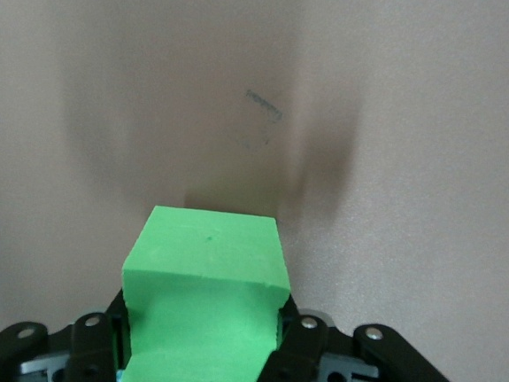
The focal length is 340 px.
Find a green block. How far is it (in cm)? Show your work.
Position in the image: (206, 288)
Edge pixels: (124, 294), (289, 294)
Span in the image = 289 - 124 = 165 px
True span ≈ 5.9 cm
Distance from the camera = focal length * true span / span in the image = 340 * 5.9 / 165 = 12.2 cm
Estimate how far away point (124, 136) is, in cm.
18.0
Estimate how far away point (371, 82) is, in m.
0.150
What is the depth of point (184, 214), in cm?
16.8
